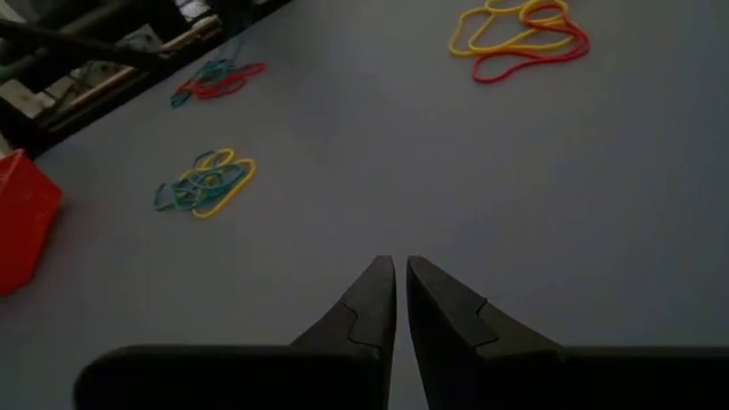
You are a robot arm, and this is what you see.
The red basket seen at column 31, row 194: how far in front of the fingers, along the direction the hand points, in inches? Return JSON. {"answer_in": 10.2}
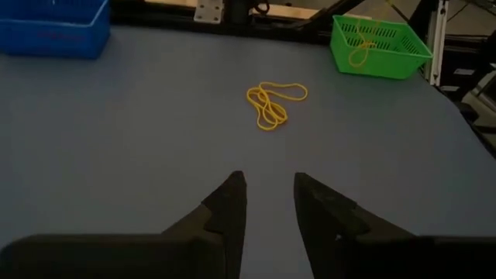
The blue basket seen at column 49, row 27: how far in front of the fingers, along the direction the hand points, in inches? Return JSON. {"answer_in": 10.3}
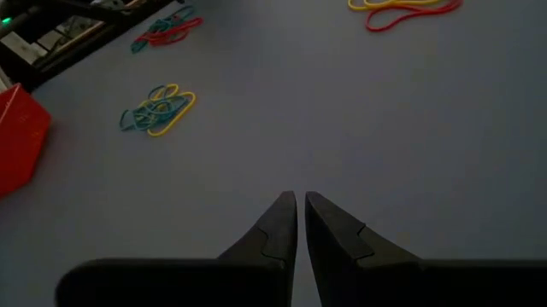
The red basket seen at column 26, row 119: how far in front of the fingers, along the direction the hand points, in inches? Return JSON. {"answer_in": 10.5}
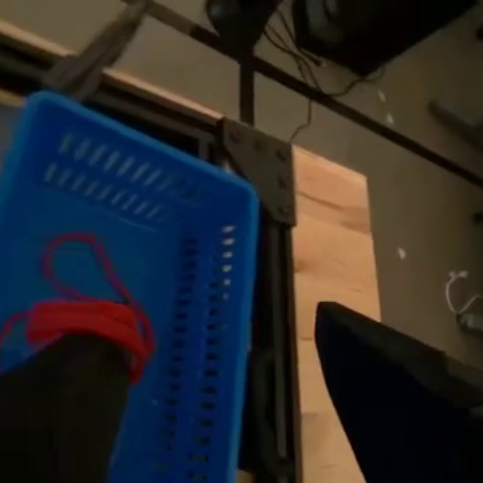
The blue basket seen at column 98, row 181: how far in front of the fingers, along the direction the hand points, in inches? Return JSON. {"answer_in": 4.5}
